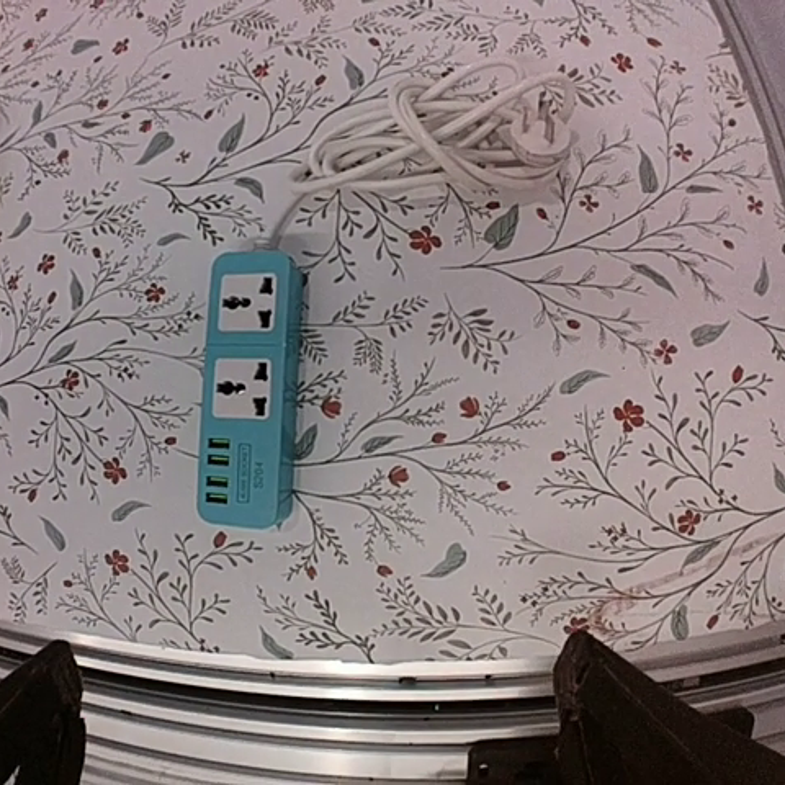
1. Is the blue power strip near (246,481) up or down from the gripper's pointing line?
down
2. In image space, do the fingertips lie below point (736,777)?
no
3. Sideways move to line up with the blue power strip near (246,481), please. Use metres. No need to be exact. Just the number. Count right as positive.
-0.04
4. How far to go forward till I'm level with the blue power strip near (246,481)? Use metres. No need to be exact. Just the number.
0.20
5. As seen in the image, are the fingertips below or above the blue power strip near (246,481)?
below
